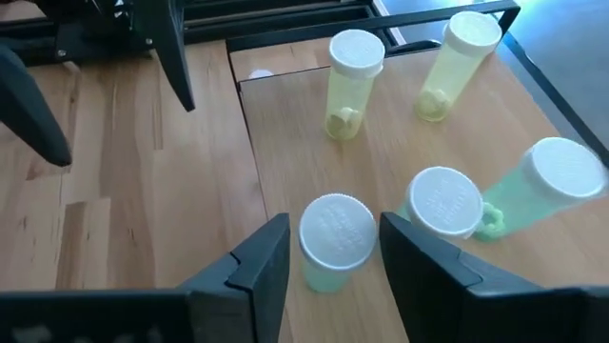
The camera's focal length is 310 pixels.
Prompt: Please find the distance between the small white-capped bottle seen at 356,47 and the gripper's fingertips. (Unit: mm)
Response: Approx. 87mm

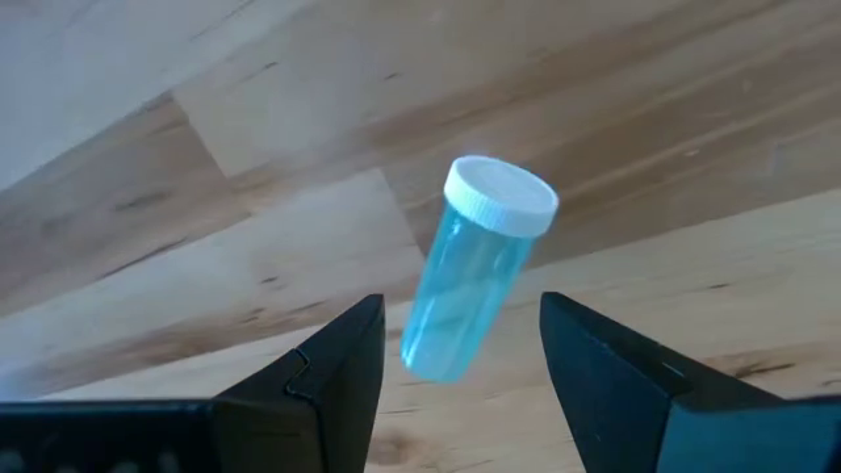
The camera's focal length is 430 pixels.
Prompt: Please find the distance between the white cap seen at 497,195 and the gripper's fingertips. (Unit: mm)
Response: Approx. 33mm

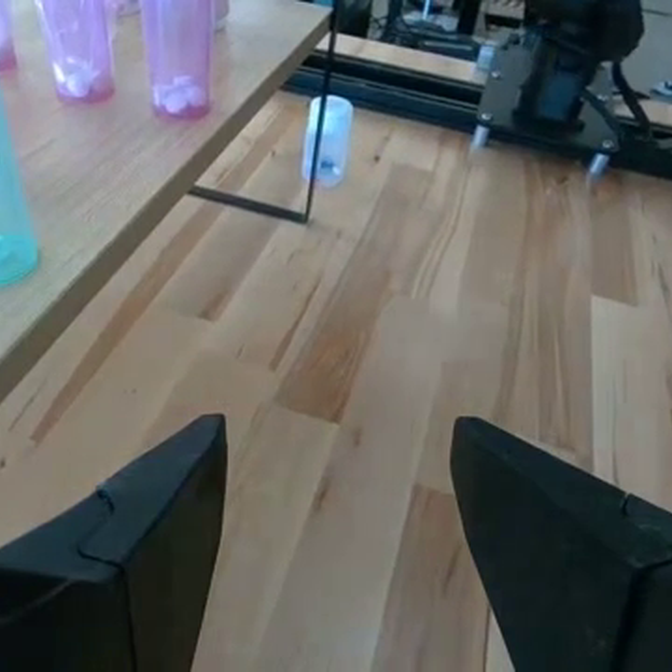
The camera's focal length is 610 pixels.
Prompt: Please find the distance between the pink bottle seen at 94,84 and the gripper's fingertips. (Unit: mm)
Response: Approx. 195mm

